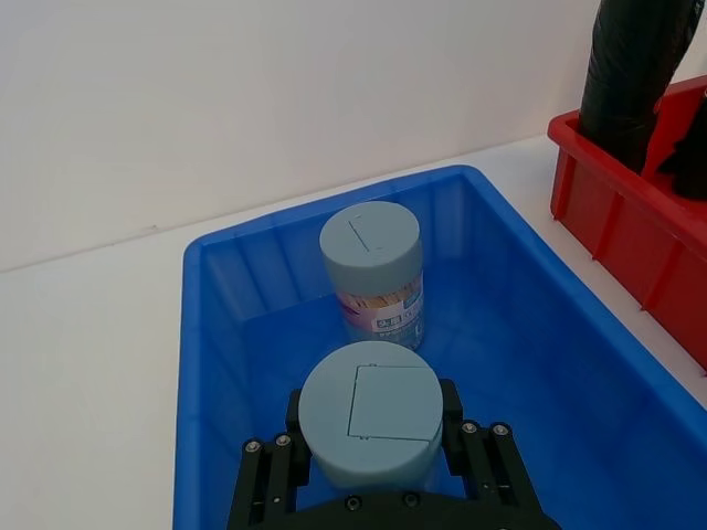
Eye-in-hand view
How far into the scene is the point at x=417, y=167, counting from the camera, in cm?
39.8cm

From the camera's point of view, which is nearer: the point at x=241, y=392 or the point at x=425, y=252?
The point at x=241, y=392

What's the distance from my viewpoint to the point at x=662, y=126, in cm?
29.7cm

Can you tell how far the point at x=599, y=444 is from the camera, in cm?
18.8cm

